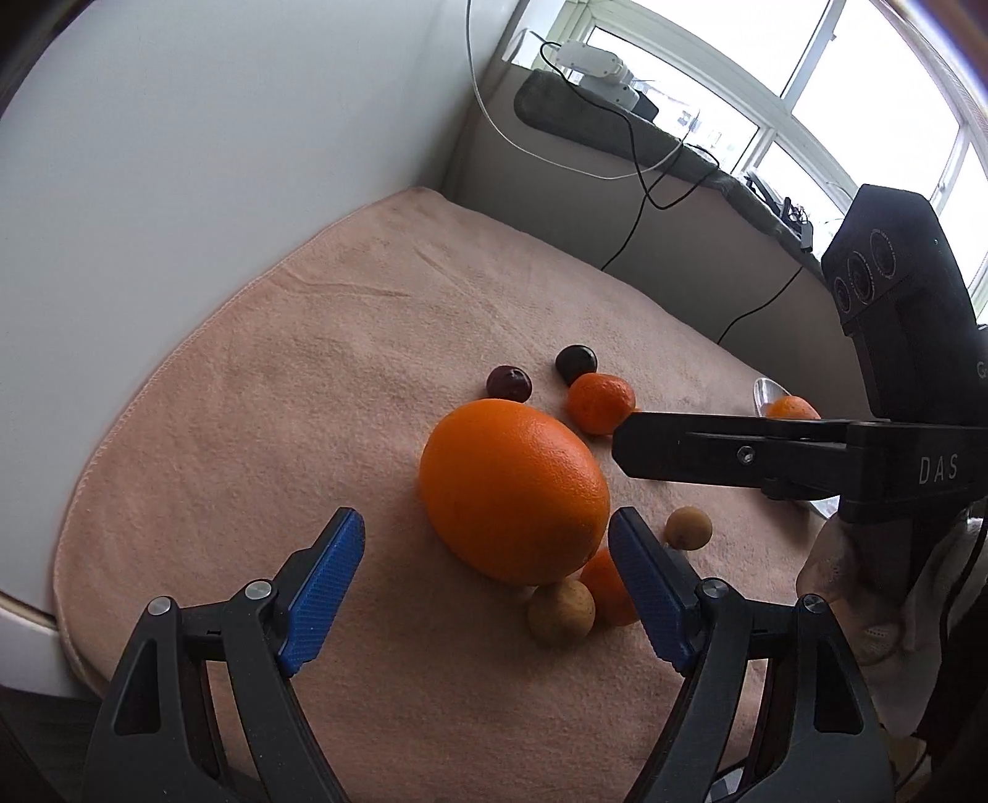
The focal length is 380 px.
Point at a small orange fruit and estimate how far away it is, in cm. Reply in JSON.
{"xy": [512, 491], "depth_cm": 11.4}
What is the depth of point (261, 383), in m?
0.157
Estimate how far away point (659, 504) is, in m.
0.203
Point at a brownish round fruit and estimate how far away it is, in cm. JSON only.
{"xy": [560, 609], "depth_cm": 12.3}
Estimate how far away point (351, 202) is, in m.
0.259
